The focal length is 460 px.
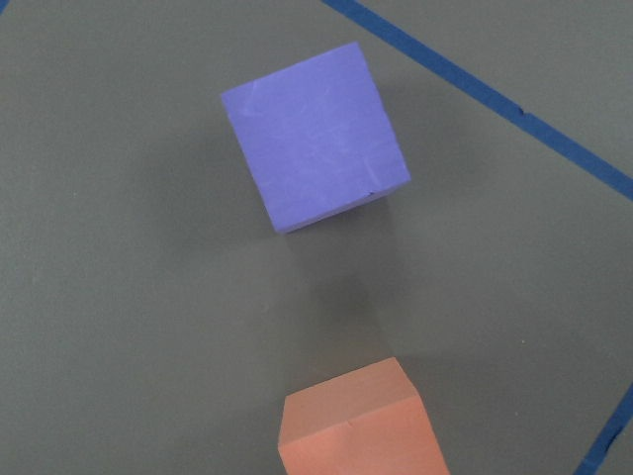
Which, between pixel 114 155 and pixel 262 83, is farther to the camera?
pixel 114 155

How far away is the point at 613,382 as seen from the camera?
249 millimetres

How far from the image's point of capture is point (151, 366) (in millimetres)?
248

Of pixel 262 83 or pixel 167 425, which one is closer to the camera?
pixel 262 83

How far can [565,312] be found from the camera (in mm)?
248

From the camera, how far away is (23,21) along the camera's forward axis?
243 mm

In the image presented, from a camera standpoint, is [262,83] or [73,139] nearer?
[262,83]

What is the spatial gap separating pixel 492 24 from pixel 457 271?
0.436 ft

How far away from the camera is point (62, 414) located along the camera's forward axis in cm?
24.8

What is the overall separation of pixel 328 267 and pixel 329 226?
22 millimetres

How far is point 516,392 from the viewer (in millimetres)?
249

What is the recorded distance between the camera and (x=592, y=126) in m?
0.245

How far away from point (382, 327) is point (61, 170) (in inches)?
7.53

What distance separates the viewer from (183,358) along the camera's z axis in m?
0.248

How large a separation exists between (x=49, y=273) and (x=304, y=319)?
0.139 metres

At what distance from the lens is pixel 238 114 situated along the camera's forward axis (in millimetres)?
185

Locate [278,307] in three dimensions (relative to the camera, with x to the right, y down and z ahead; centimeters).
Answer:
(-2.1, 3.6, 24.7)

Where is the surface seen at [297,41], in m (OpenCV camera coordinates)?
(-0.010, -0.105, 0.244)

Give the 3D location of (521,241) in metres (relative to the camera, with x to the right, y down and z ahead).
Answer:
(0.110, 0.001, 0.247)

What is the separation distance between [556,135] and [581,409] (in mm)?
149

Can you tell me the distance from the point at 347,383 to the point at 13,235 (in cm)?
19.5
